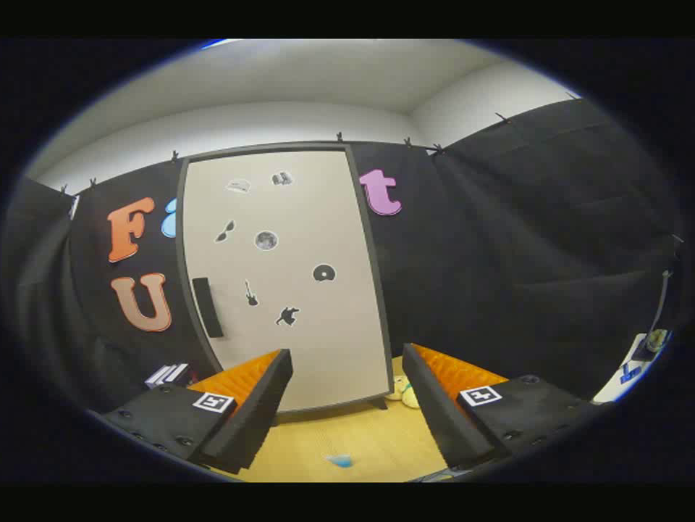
Camera distance of the point at (274, 334)? 0.433m.
Camera distance of the point at (170, 306)? 0.767m.
Camera distance of the point at (151, 233)? 0.778m.
